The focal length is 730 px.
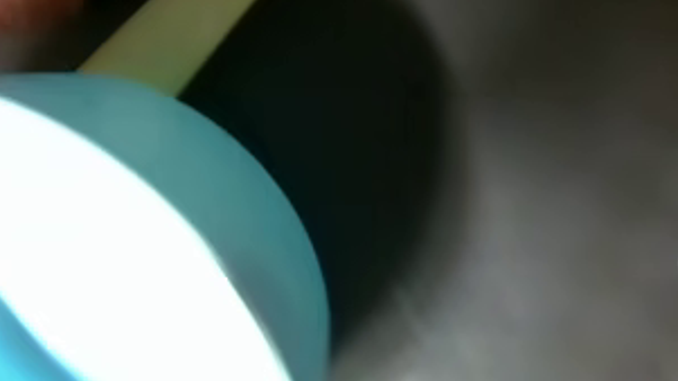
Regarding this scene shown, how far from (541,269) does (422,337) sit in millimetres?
31

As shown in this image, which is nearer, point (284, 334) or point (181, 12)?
point (284, 334)

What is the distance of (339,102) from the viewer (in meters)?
0.154

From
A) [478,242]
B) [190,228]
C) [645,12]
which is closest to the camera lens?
[190,228]

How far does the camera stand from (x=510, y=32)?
5.54 inches

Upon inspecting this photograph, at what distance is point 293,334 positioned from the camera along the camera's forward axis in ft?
0.407

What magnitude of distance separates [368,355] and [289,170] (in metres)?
0.046

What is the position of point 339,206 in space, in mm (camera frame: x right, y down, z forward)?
(0, 4, 161)

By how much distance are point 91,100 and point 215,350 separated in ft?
0.229

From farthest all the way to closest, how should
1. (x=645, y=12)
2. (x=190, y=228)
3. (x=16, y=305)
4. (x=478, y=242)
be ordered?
(x=16, y=305) > (x=478, y=242) > (x=645, y=12) > (x=190, y=228)

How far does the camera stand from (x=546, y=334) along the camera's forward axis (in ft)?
0.504

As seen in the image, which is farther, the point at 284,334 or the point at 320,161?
the point at 320,161

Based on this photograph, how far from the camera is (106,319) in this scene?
0.178m

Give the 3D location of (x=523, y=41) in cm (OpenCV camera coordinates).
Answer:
(3.6, -2.9, 14.0)

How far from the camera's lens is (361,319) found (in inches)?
6.54

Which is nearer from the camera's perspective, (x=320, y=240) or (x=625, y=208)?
(x=625, y=208)

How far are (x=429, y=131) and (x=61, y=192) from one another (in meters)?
0.083

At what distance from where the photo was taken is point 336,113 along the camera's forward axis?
0.510 ft

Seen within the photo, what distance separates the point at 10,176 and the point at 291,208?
6.7 centimetres

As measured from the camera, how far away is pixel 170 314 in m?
0.171

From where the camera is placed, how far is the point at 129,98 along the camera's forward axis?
13.3 centimetres

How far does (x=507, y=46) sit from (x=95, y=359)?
12.5 centimetres

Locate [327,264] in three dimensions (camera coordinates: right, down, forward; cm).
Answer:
(-0.2, 1.7, 16.5)
